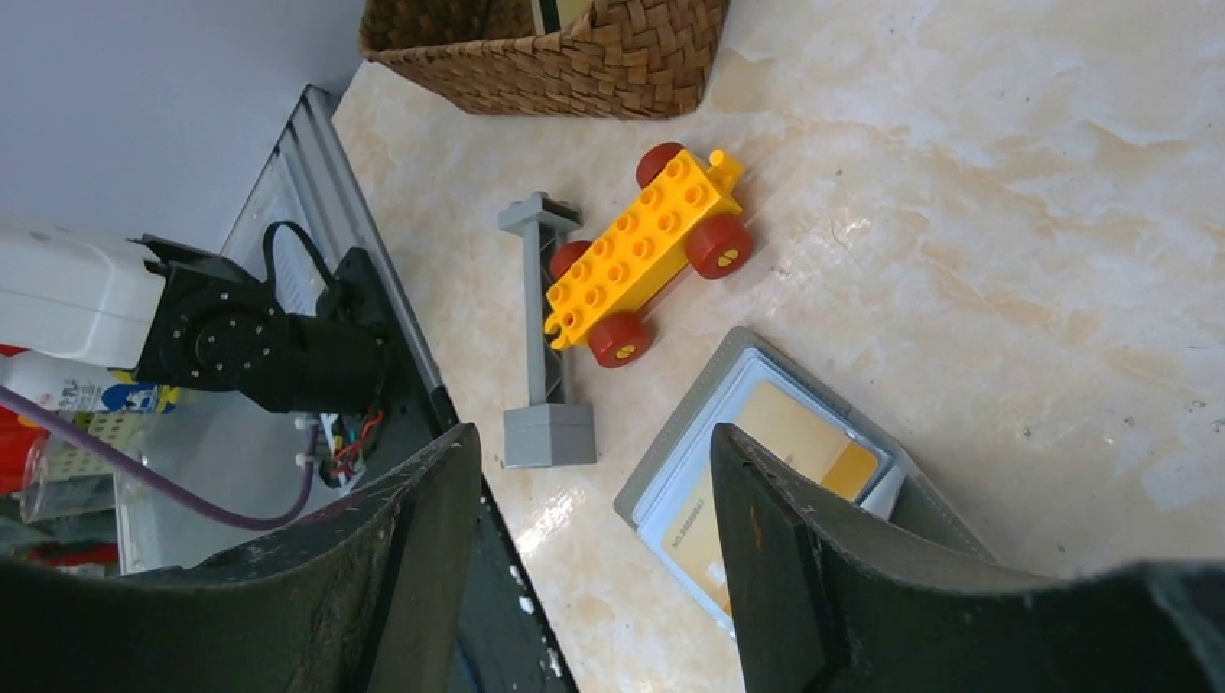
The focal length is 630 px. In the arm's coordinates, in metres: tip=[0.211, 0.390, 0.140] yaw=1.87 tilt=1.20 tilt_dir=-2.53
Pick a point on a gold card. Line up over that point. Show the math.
Gold card: at (801, 433)
Where the gripper would land: (798, 456)
Offset right in the picture ≈ 0.007 m
Offset up in the picture ≈ 0.008 m
Picture right, in the arm's axes = (cos(yaw), sin(yaw)) = (cos(1.87), sin(1.87)) = (-0.295, 0.956)
Picture up, in the arm's axes = (-sin(yaw), cos(yaw)) = (-0.956, -0.295)
Move = offset right · picture right + offset up · picture up = 0.007 · (-0.295, 0.956) + 0.008 · (-0.956, -0.295) = (-0.010, 0.004) m
Goal = tip + move = (0.211, 0.390) + (-0.010, 0.004) = (0.201, 0.394) m
Distance to move = √((-0.010)² + 0.004²) = 0.011 m
Lined up before moving (within 0.02 m)? 0.011 < 0.02, so yes
